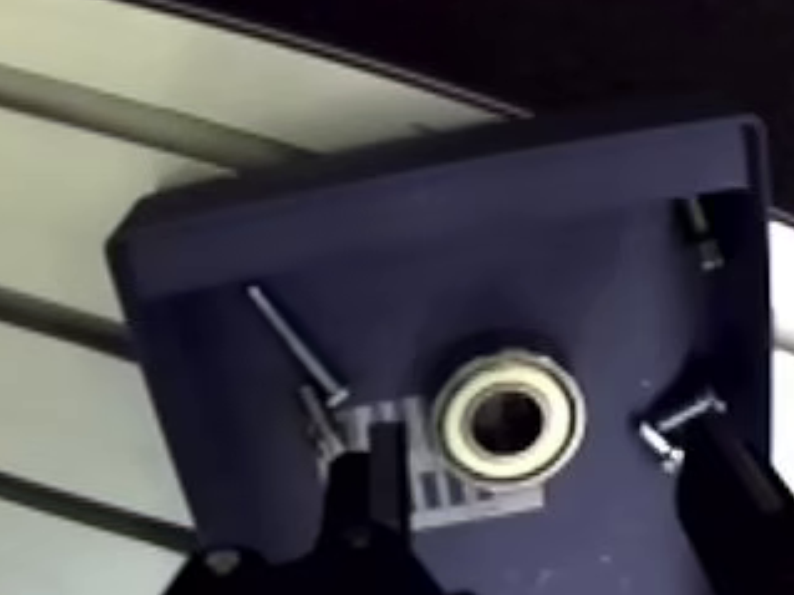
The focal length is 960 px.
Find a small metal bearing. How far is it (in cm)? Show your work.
Position in the image: (511, 402)
Edge pixels: (456, 471), (558, 369)
Size in the image = sqrt((558 - 456)^2 + (471 - 369)^2) = 144 px
True size: about 3.2 cm
Depth = focal length * true size / size in the image = 960 * 3.2 / 144 = 21.3 cm
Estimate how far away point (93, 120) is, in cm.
19.7
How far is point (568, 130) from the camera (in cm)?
17.3
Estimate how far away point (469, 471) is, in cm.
21.0
